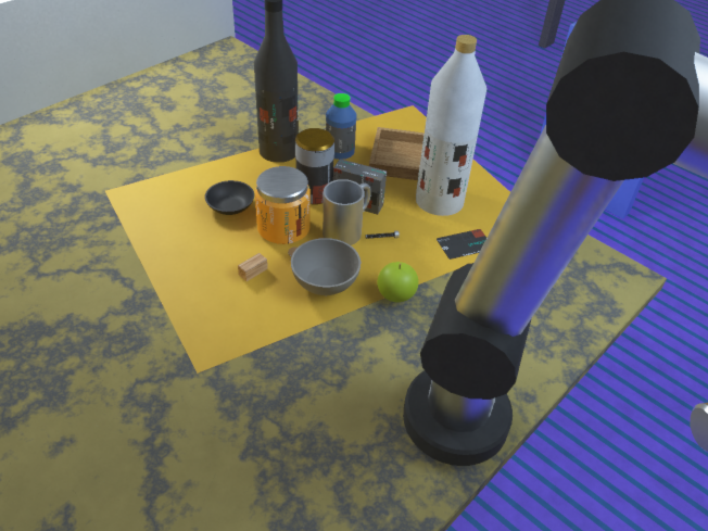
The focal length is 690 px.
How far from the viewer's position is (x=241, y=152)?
1.336m

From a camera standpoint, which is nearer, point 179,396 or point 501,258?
point 501,258

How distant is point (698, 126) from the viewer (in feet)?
1.688

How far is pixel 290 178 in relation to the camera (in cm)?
111.9

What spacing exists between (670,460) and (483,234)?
0.977 m

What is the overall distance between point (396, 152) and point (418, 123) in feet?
0.401

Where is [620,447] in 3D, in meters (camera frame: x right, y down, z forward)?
(0.685, 0.469, 1.778)

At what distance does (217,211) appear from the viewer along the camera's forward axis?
1.179 metres

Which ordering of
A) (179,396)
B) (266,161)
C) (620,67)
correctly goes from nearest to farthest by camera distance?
(620,67), (179,396), (266,161)

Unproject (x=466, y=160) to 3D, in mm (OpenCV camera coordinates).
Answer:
(187, -176, 1155)

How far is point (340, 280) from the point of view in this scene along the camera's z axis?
109.8 centimetres

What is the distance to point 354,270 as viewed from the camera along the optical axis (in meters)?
1.088

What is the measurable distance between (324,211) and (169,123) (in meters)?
0.457

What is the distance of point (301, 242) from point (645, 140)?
71.8 cm

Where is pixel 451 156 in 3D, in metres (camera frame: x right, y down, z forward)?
(0.160, -0.179, 1.140)

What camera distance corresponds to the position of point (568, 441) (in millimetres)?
1785

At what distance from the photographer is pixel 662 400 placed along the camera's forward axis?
189.1 centimetres

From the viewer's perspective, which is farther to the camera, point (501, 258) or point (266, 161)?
point (266, 161)

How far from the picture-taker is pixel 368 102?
290.4 cm

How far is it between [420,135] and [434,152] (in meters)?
0.230

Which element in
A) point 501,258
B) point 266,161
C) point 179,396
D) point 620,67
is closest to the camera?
point 620,67

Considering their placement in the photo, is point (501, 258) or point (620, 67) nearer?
point (620, 67)

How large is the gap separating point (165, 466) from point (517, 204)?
1.771 ft
